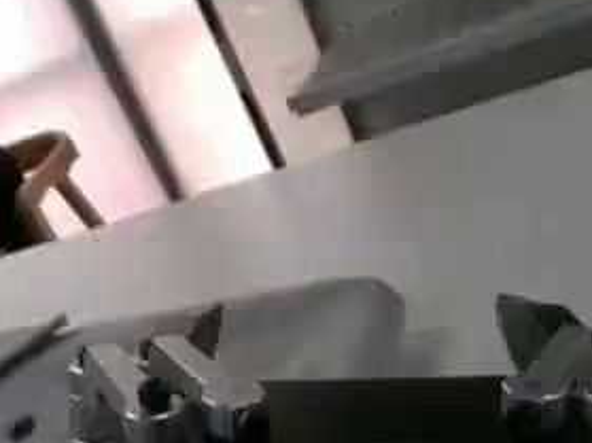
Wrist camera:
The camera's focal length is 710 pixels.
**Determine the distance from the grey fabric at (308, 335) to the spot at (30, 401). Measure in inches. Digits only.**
7.3

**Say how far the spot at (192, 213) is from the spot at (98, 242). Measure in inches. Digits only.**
4.3

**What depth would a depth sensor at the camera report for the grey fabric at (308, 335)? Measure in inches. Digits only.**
14.3

